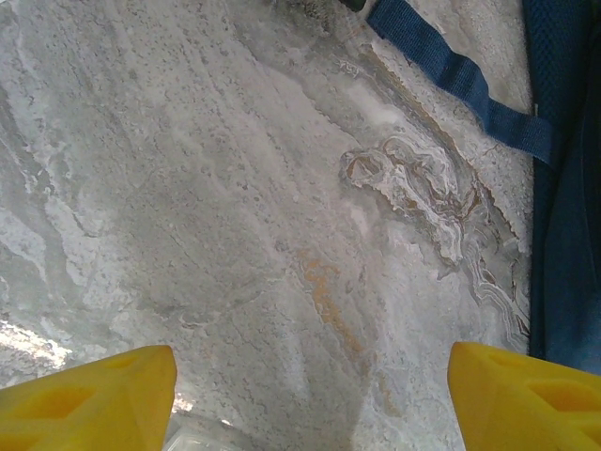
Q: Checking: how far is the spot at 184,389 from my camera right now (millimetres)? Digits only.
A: 179
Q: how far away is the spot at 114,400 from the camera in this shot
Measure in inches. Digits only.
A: 2.6
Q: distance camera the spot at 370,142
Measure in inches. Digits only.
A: 8.1
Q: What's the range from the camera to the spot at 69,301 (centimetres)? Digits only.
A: 16.0
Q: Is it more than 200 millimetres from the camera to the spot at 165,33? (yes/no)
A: no
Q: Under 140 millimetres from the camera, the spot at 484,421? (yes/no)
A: yes
